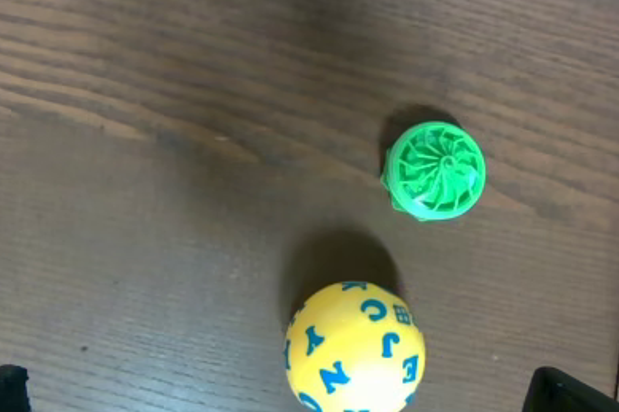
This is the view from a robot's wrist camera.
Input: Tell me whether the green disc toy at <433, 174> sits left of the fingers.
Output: no
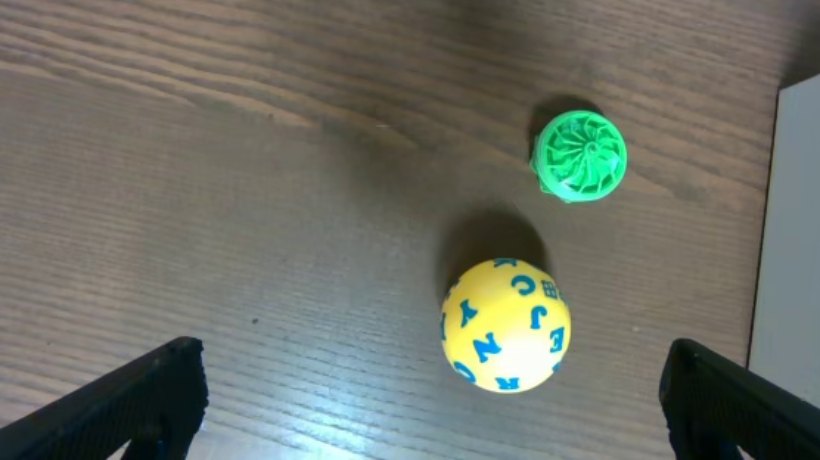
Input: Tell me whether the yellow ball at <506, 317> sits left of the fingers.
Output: no
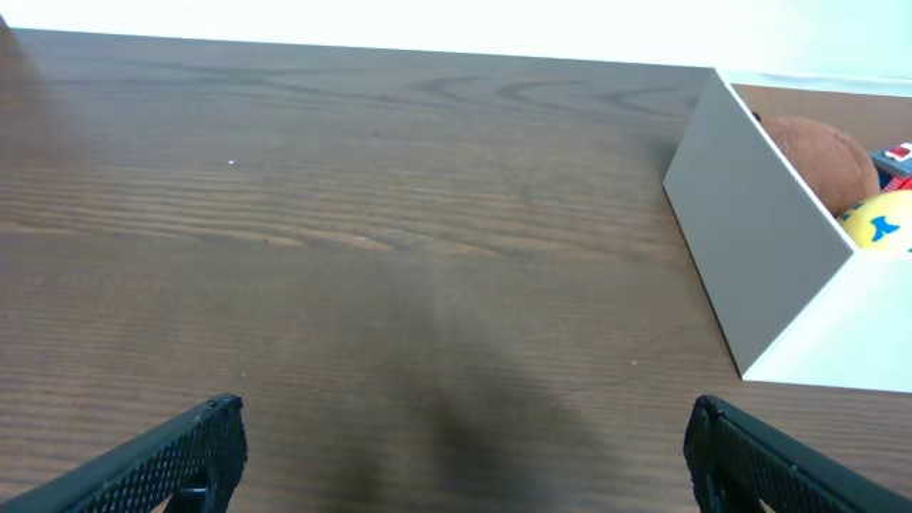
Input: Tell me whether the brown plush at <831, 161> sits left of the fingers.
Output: no
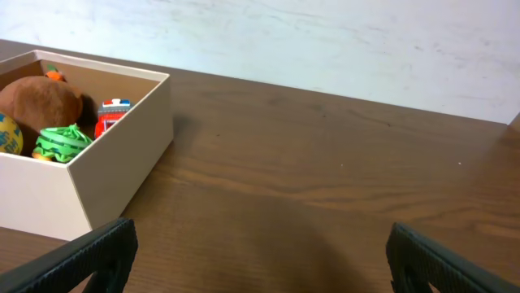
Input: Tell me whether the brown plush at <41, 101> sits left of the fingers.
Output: yes
